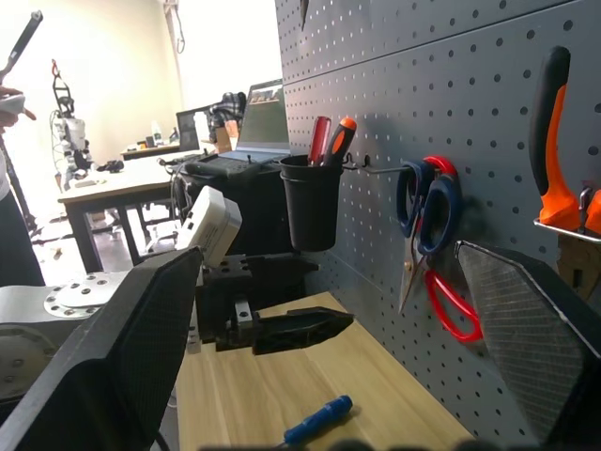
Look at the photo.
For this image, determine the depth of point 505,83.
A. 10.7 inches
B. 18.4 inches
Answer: A
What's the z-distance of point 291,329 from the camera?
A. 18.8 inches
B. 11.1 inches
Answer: B
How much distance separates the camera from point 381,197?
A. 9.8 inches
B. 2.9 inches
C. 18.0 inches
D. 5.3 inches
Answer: C
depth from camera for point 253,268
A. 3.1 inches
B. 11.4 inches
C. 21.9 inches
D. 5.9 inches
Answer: B
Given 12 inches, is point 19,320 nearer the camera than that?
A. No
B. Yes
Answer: B
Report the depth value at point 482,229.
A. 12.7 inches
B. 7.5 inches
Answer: A
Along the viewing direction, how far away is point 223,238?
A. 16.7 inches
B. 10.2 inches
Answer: B
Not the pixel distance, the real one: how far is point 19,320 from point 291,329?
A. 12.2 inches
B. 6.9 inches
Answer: B
